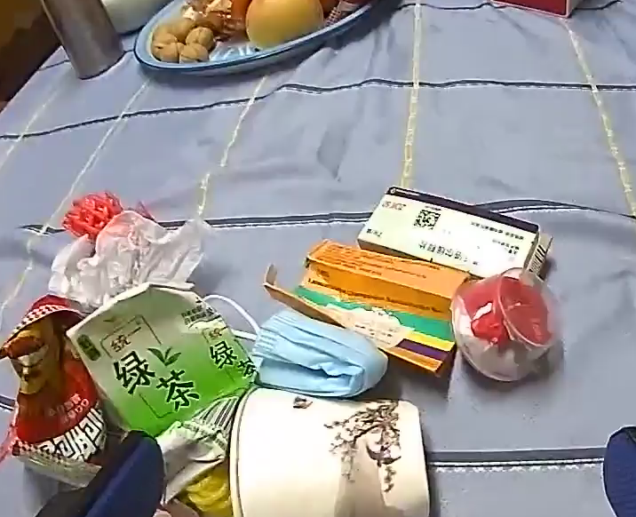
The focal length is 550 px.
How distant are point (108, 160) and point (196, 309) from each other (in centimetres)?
32.2

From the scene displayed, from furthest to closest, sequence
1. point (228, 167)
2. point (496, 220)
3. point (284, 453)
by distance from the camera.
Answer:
point (228, 167) > point (496, 220) > point (284, 453)

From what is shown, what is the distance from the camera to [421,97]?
0.451 m

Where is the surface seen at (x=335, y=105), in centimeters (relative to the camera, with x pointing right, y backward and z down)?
(1.3, -47.2, -13.5)

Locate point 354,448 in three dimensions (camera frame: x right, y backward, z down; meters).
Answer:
(0.015, -0.230, 0.083)

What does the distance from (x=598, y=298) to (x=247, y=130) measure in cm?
32.7

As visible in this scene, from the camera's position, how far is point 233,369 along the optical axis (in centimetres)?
26.8

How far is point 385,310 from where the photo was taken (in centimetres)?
29.7

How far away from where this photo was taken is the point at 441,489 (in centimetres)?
24.5

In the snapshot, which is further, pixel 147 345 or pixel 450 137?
pixel 450 137

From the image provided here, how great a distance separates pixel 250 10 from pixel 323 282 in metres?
0.341

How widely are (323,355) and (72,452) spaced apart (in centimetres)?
14.0

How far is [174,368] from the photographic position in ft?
0.861

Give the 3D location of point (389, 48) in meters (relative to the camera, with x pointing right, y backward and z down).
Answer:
(0.067, -0.519, -0.212)

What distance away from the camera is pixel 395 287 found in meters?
0.299

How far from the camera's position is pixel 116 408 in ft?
0.851

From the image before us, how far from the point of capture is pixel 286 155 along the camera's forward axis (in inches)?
17.39

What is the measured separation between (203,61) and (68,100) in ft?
0.784

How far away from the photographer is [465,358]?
28.6 cm

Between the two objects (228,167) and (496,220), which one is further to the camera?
(228,167)

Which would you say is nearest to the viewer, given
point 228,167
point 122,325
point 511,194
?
point 122,325

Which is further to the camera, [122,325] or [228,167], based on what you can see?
[228,167]

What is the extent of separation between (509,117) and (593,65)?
11.8 centimetres
